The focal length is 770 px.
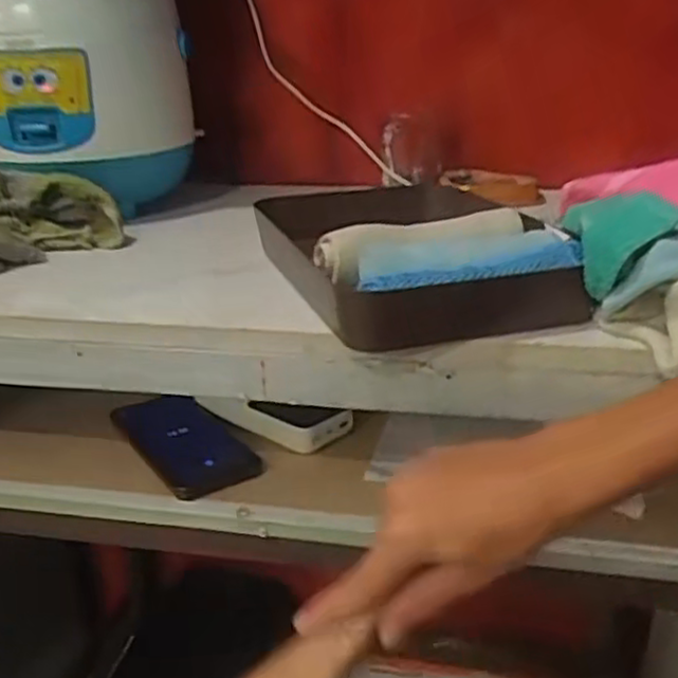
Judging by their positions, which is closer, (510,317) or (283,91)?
(510,317)

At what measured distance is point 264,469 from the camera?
2.078 ft

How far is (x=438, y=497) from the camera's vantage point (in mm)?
388

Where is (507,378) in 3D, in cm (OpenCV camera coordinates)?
(10.5, 2.6, 48.7)

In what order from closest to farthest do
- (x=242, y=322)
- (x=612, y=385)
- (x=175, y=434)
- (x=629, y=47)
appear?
(x=612, y=385)
(x=242, y=322)
(x=175, y=434)
(x=629, y=47)

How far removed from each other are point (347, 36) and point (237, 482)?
0.602 m

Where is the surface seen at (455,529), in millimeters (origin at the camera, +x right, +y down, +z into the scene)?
(57, 95, 377)

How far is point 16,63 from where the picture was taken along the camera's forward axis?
0.693 metres

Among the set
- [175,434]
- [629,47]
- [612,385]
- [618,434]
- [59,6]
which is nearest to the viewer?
[618,434]

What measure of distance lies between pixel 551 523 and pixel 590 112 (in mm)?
1061

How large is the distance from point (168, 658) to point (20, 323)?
2.510 feet

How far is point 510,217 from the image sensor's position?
57.8 cm

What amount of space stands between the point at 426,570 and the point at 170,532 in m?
0.268

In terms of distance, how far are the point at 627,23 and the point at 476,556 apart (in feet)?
3.322

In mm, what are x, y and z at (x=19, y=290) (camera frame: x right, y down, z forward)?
(-249, -37, 588)

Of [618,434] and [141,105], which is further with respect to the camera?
[141,105]

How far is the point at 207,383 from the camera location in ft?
1.718

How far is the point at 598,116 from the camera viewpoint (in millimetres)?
1286

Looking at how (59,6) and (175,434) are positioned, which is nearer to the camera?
(175,434)

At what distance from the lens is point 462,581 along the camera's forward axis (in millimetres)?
387

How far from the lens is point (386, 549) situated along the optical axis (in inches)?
14.96

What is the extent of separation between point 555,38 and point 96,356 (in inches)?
33.72

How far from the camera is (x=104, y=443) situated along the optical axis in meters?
0.678
